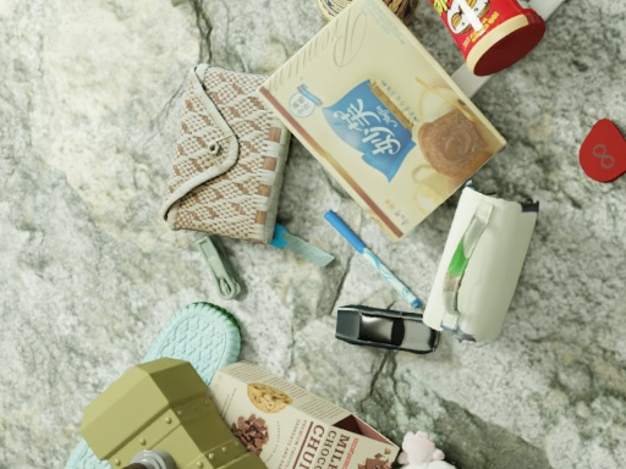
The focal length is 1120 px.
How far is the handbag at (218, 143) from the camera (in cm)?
120.3
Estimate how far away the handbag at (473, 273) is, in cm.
108.7
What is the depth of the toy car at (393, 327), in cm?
118.5
